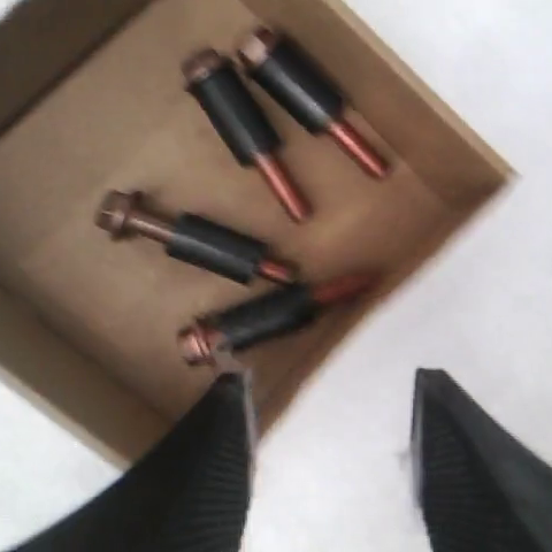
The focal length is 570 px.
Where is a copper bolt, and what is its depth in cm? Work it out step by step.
Location: (268, 163)
Endpoints: (260, 154), (305, 220)
Size in pixels = √((305 − 260)² + (220 − 154)²) = 80 px
Physical size ≈ 2.9 cm
Depth = focal length × physical size / size in pixels = 570 × 2.9 / 80 = 20.7 cm
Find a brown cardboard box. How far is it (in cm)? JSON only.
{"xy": [76, 108], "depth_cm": 20.8}
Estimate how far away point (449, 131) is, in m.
0.179
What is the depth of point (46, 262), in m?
0.208
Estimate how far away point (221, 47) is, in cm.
21.5
